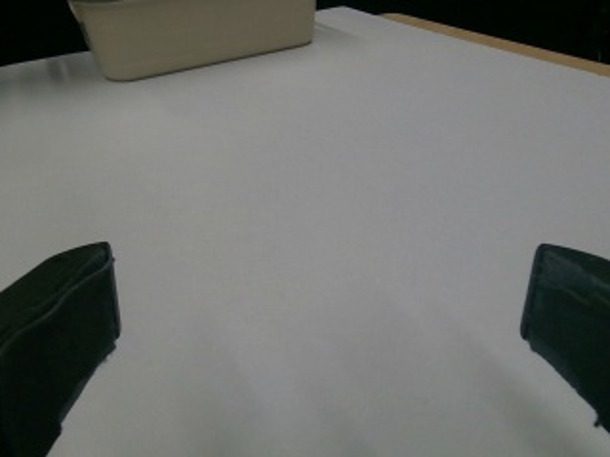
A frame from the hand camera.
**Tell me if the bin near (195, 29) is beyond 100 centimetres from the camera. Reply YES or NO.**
NO.

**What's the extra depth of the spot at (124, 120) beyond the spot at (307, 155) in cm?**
5.0

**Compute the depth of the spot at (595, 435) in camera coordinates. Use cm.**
13.7

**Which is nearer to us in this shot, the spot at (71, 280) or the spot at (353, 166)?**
spot at (71, 280)

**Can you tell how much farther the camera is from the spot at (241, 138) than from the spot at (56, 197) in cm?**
5.7

